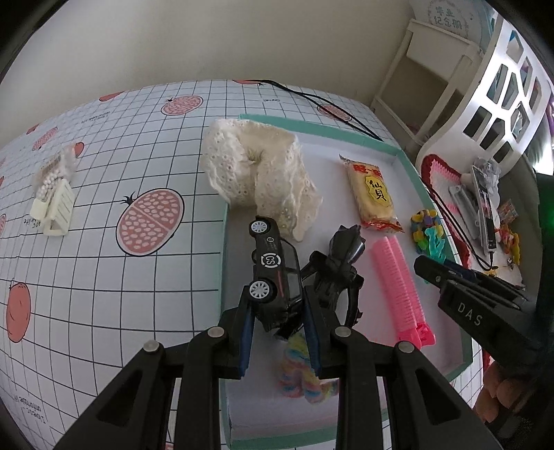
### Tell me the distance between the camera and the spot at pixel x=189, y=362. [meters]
The spot at pixel x=189, y=362 sits about 0.06 metres away.

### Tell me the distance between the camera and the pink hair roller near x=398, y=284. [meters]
The pink hair roller near x=398, y=284 sits about 0.15 metres away.

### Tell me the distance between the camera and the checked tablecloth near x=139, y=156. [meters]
The checked tablecloth near x=139, y=156 sits about 0.19 metres away.

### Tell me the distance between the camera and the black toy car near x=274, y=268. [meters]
The black toy car near x=274, y=268 sits about 0.11 metres away.

